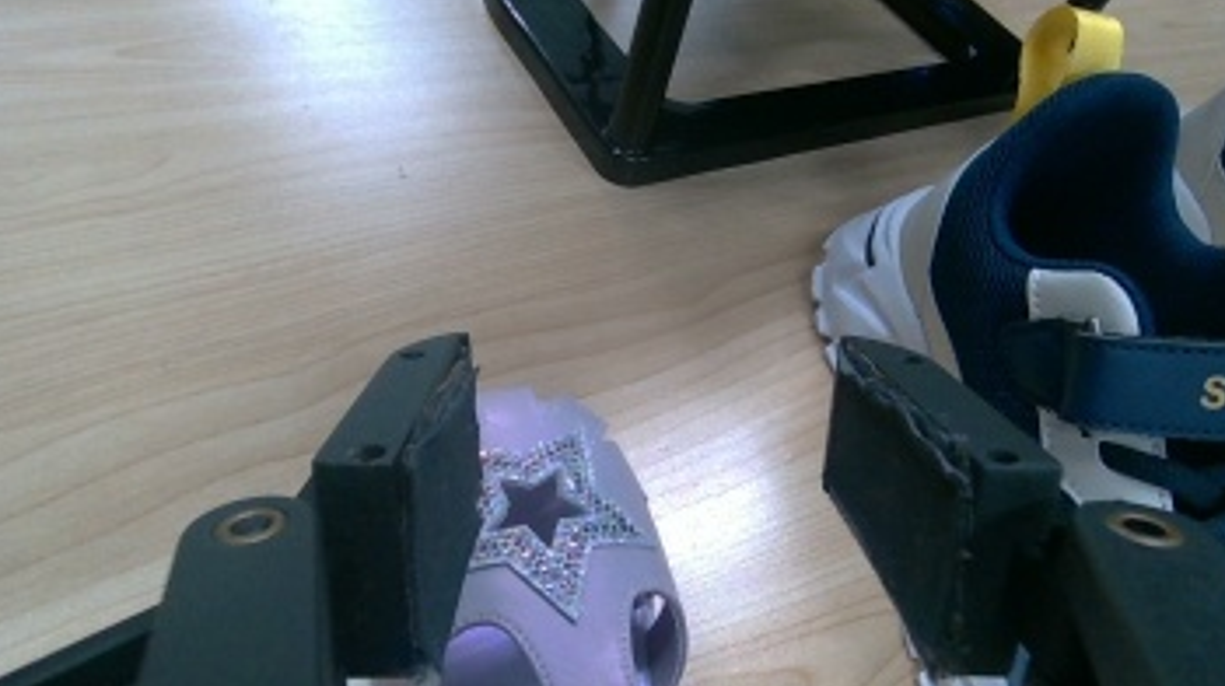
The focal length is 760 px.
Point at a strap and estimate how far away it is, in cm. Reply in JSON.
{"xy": [1202, 390], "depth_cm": 15.6}
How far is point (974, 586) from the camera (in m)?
0.08
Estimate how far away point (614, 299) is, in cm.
25.9
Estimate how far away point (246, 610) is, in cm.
6.2
